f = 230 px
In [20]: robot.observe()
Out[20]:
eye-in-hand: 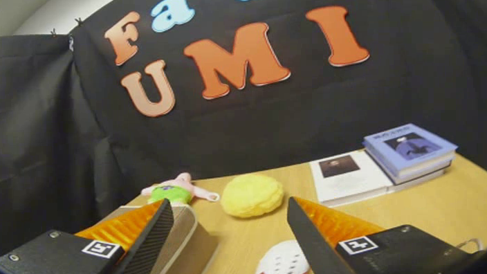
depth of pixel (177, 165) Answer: 105.1 cm
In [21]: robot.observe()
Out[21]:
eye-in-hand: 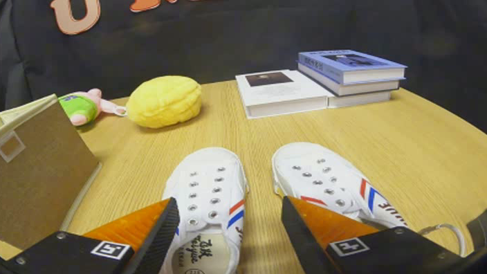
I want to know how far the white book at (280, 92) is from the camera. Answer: 44.7 cm
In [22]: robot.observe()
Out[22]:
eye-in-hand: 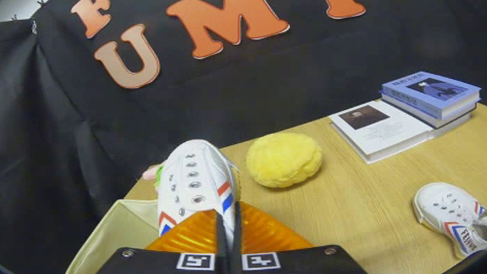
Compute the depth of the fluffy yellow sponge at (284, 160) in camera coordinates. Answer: 41.9 cm
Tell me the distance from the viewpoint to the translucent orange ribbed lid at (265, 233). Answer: 10.2 cm
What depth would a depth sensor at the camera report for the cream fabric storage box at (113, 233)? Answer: 27.5 cm
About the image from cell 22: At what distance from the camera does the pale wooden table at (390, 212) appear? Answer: 28.6 cm
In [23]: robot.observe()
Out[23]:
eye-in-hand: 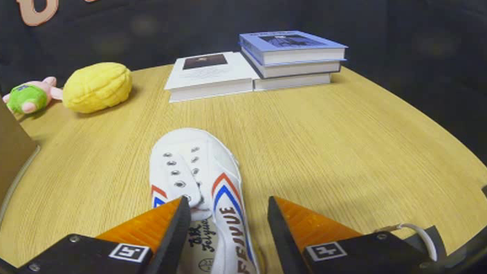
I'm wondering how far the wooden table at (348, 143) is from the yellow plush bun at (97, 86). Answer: 42.5 cm
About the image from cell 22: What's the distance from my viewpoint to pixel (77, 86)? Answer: 80.2 cm
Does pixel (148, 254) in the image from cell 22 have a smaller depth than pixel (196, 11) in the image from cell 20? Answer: yes
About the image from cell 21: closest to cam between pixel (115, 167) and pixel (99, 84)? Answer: pixel (115, 167)
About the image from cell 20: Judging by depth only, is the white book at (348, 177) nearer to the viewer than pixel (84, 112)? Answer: yes
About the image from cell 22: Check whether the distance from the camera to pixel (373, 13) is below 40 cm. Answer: no
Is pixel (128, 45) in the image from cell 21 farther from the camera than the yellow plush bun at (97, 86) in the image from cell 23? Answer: yes
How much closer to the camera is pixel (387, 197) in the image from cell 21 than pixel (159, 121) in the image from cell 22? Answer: 69.2 cm
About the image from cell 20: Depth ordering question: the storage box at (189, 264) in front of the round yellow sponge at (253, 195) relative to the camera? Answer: yes
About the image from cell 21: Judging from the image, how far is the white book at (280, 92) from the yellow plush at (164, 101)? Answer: 22.8 cm
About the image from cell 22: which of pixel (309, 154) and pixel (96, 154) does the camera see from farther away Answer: pixel (96, 154)
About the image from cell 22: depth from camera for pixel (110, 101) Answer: 85.3 cm
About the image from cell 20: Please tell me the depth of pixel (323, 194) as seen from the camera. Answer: 50.1 cm
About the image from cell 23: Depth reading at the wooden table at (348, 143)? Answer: 25.9 cm
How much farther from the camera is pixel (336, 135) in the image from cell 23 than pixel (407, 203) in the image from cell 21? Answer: 9.5 cm
